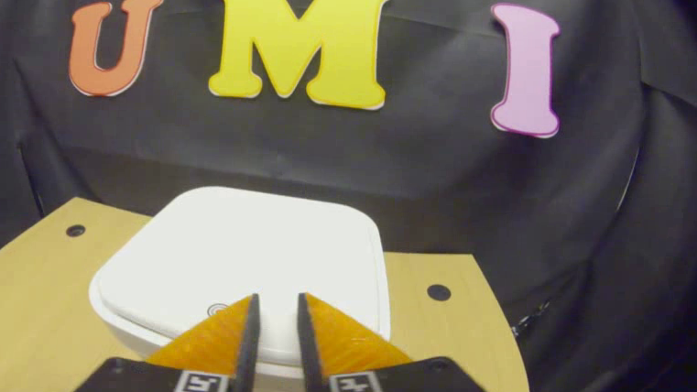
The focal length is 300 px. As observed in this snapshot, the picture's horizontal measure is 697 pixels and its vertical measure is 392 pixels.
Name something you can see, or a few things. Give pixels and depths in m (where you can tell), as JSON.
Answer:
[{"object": "pale wood-grain table", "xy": [11, 308]}, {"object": "garbage bin", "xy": [241, 262], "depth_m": 0.186}]

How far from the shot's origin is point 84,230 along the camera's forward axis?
0.470 m

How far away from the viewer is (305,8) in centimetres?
42.5

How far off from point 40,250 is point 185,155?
1.468ft

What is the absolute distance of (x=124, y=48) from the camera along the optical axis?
0.422 m

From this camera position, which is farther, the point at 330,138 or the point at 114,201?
the point at 114,201

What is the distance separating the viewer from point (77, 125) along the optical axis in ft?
1.577

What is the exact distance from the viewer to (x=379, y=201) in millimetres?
590

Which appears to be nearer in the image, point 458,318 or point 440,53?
point 440,53

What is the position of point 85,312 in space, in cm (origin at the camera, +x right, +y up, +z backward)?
(-42.1, -24.9, -30.4)

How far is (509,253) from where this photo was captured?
25.95 inches

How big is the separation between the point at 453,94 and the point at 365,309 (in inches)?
18.38

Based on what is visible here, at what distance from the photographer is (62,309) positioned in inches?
11.06

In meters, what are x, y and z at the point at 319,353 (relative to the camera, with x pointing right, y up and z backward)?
(-0.007, -0.068, -0.095)

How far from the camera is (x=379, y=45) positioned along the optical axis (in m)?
0.457

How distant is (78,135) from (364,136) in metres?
0.718

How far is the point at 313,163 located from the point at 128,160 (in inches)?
17.39

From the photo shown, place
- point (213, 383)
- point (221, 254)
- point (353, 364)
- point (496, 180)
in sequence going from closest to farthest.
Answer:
point (213, 383)
point (353, 364)
point (221, 254)
point (496, 180)
